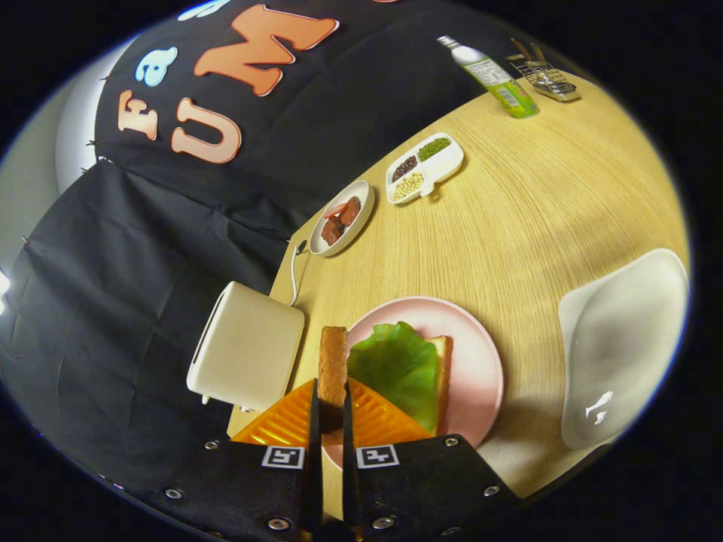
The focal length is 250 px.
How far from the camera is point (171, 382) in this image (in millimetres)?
649

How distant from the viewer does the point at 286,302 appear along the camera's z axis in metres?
0.575

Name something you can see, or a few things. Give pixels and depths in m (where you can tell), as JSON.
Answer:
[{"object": "wooden table", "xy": [520, 219], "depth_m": 0.201}, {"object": "divided white dish", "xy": [425, 168], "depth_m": 0.351}, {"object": "leafy greens", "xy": [395, 365], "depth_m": 0.184}, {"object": "small round dish", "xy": [343, 219], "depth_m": 0.501}, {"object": "white cable", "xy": [292, 274]}, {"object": "small wire rack", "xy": [547, 80]}]

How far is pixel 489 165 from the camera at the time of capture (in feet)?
0.874

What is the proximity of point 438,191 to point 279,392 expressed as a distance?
0.421 m

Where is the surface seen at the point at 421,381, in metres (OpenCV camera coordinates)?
(0.048, 0.095, 0.168)

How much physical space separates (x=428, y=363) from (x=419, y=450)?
11.8 cm

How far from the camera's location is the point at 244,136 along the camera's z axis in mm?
641

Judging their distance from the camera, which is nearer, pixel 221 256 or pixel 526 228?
pixel 526 228

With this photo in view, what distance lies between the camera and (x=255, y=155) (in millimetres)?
725

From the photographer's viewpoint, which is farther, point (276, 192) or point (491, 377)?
point (276, 192)

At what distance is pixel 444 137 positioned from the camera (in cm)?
35.3

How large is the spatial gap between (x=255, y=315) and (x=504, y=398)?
1.144 ft

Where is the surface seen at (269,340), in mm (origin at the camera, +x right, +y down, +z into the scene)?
(-142, 125, 352)

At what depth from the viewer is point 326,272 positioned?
1.556 feet

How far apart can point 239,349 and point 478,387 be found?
315 millimetres

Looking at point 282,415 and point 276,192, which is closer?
point 282,415

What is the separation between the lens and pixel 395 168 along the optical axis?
45.0cm
